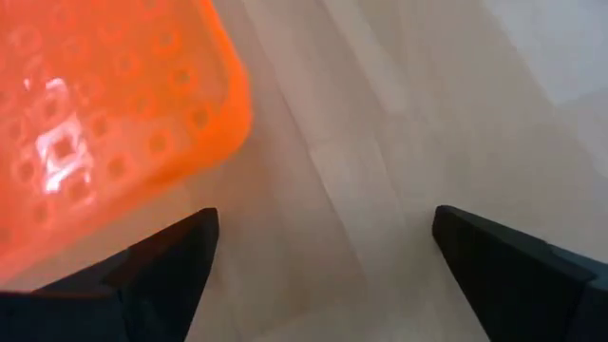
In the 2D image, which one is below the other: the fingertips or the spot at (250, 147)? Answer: the fingertips
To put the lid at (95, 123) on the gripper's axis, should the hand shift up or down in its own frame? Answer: up
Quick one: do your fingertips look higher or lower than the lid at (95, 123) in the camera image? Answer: lower
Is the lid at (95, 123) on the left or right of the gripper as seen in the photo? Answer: left
